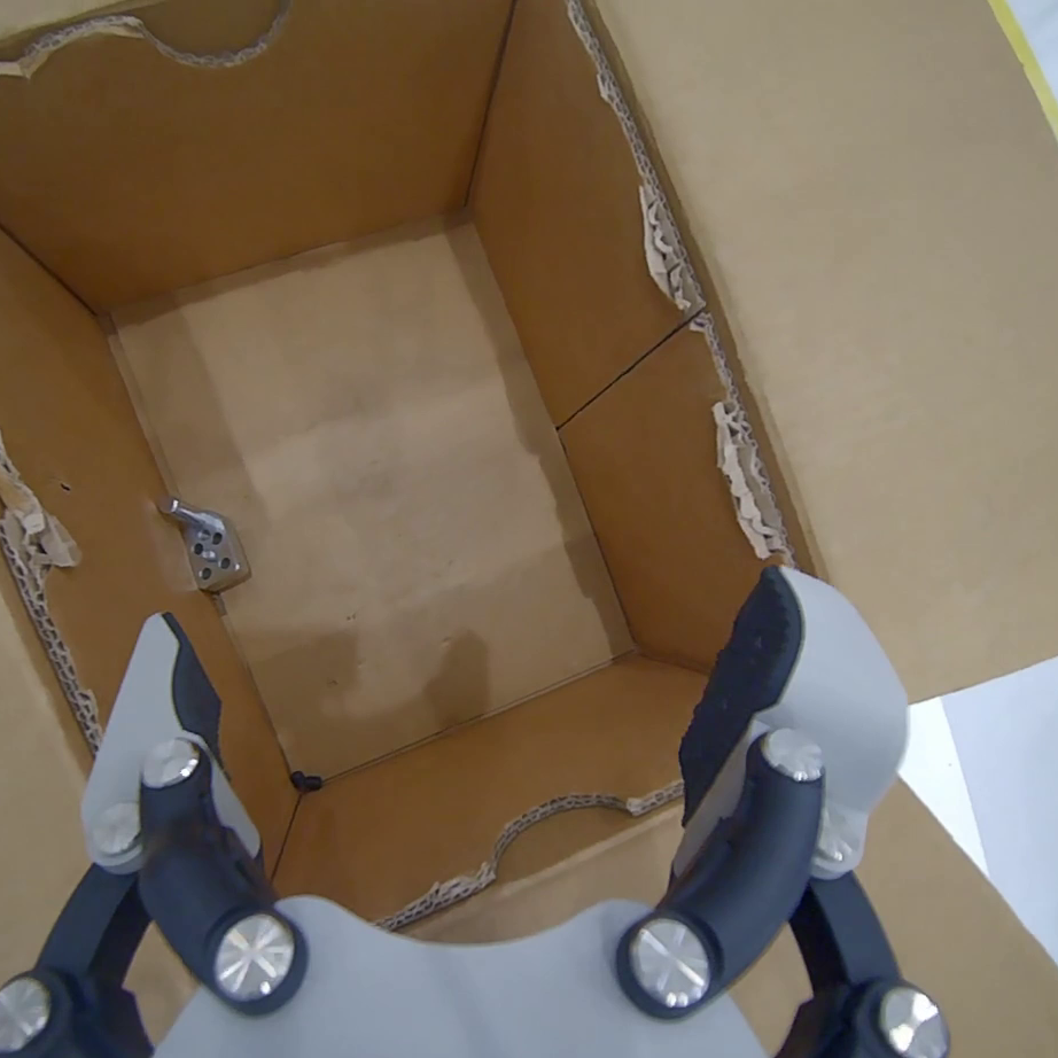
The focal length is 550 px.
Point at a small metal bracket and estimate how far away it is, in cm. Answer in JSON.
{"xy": [215, 551], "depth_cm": 28.5}
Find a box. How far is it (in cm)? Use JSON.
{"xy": [527, 324], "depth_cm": 30.9}
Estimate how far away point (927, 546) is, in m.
0.17
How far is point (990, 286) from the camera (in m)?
0.16
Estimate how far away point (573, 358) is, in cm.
27.7
